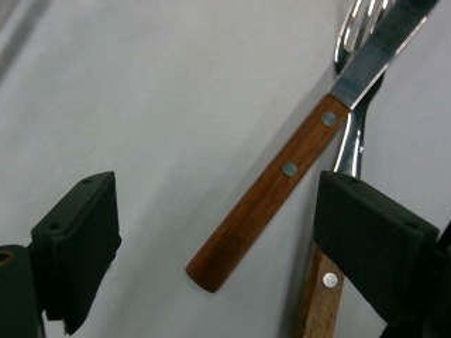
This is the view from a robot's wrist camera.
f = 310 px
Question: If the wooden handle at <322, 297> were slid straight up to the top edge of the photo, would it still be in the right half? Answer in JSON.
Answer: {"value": "yes"}

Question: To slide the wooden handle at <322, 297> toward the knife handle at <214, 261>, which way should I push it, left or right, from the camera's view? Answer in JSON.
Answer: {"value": "left"}

